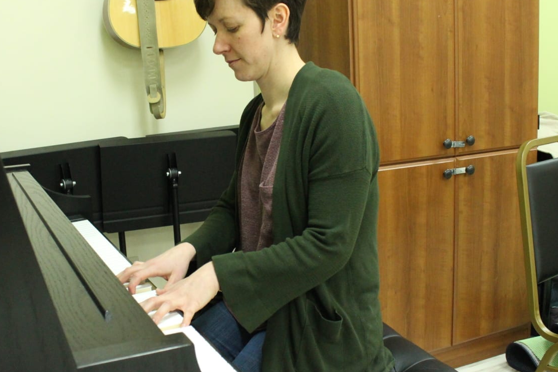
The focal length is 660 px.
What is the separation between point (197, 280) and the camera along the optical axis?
1.06m

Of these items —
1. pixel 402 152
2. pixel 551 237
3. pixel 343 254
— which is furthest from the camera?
pixel 402 152

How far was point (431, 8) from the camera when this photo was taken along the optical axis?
229 centimetres

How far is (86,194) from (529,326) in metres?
1.86

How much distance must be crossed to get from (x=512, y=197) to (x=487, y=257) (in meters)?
0.25

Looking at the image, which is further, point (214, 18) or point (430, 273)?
point (430, 273)

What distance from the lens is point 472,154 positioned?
247cm

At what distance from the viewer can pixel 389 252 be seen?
7.63ft

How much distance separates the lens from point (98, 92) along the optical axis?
7.40 feet

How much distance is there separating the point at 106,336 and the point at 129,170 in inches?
53.4

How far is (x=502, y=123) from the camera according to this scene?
2.51 meters

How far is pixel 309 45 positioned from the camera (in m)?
2.41

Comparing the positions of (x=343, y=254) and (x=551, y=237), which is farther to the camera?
(x=551, y=237)

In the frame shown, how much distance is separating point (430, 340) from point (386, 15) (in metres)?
1.18

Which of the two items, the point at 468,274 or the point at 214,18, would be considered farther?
the point at 468,274

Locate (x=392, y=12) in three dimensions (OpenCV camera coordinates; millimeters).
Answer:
(379, -580, 2224)

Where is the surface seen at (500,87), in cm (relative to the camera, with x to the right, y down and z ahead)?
(82, -36, 248)

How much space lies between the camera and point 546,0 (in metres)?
3.17

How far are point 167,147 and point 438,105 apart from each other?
3.24ft

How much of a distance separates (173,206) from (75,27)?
0.72 m

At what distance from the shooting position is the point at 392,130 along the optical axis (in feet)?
7.47

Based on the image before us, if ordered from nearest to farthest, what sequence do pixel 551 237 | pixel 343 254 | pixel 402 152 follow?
pixel 343 254, pixel 551 237, pixel 402 152

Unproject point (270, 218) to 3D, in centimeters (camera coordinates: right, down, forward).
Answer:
(-2, 6, 130)
